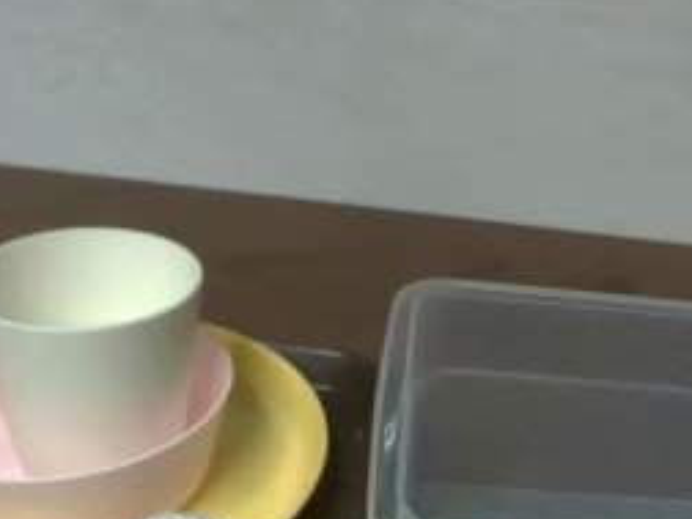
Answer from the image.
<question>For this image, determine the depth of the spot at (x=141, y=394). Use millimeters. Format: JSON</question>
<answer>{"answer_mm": 307}</answer>
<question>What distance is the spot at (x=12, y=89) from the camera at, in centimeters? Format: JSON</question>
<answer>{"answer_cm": 63.4}</answer>
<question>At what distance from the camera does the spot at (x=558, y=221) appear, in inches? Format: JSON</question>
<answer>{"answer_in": 24.0}</answer>
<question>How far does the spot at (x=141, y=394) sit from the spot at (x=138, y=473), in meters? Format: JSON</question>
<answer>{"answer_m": 0.026}</answer>
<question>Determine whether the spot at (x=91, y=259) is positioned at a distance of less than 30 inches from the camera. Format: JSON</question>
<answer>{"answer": true}</answer>
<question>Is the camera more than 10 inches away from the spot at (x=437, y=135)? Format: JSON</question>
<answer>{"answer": true}</answer>
